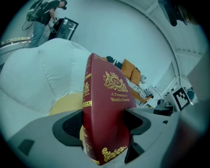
Tell me the depth offset from point column 115, row 113 to point column 128, row 71.

It's 122.1cm farther away.

From this vantage point, how far off is point column 91, row 91?

Its depth is about 7.2cm.

Let me check the distance from point column 123, row 84 to point column 104, row 93.

I get 6.8cm.

Nearer to camera: point column 104, row 93, or point column 123, row 84?

Pretty sure it's point column 104, row 93.

Depth of point column 92, row 96 from the viewer?

About 6.9cm.

Range to point column 119, row 56?

I'd say 134.8cm.

